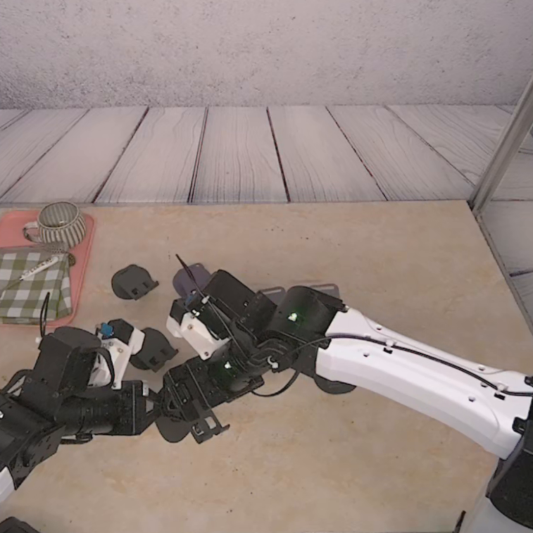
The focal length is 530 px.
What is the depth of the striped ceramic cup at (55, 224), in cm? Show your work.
Opposite edges: (24, 224), (86, 224)
Actual span ≈ 13.0 cm
Span in pixels = 86 - 24 = 62 px
Distance = focal length * actual span / span in pixels = 530 * 13.0 / 62 = 111.1 cm
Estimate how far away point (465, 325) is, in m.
1.02
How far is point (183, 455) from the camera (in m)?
0.87
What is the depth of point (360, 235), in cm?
118.5
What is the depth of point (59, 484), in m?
0.84
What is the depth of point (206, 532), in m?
0.80
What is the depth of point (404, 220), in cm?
121.8
